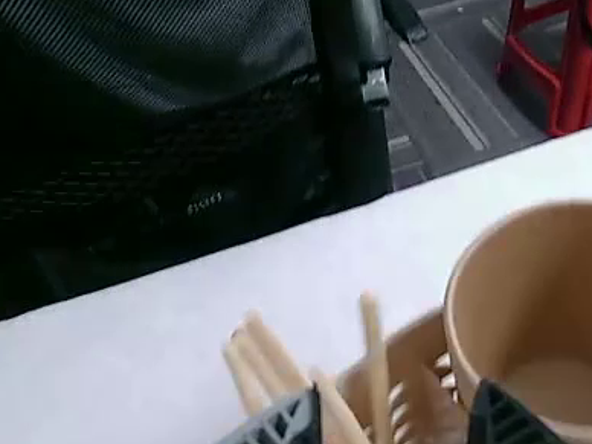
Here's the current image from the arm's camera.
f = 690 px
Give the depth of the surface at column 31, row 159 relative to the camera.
71.2 cm
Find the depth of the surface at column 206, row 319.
41.8 cm
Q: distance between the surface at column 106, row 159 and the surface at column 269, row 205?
19.1 cm
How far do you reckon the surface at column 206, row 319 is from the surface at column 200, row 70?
32.7 cm
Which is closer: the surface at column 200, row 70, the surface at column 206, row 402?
The surface at column 206, row 402
